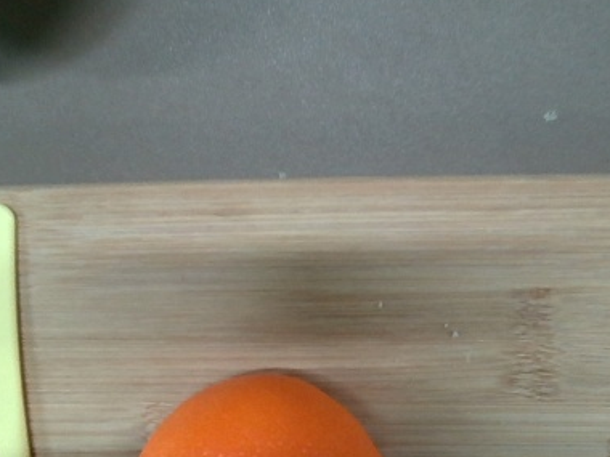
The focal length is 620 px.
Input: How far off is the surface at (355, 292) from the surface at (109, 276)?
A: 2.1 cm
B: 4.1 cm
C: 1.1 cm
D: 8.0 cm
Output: D
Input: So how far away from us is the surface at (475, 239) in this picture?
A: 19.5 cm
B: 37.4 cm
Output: A
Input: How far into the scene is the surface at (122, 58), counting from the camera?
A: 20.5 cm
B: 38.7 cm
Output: A
